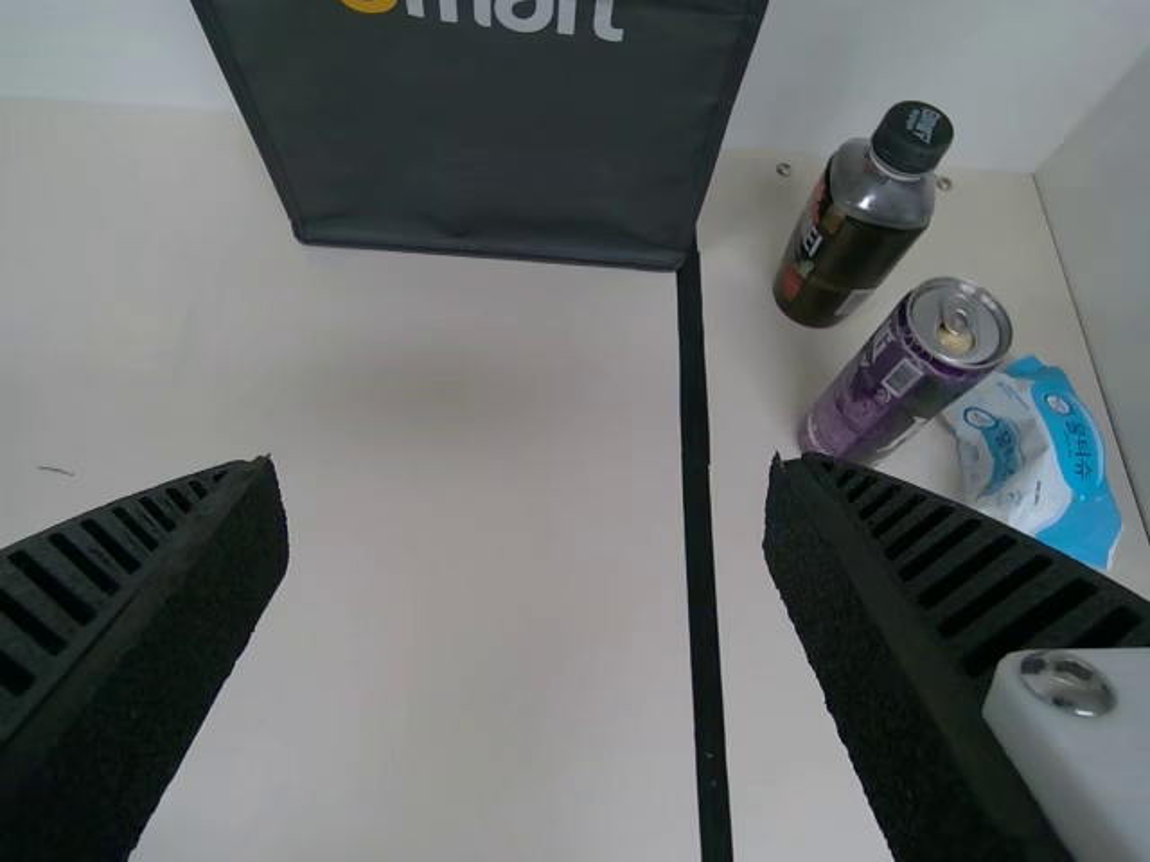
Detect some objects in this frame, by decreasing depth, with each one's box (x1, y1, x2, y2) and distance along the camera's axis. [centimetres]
- black fabric bag: [192, 0, 765, 269], 43.2 cm
- blue white plastic package: [942, 356, 1121, 571], 42.7 cm
- dark plastic bottle: [774, 101, 954, 327], 42.0 cm
- purple beverage can: [800, 278, 1012, 463], 35.3 cm

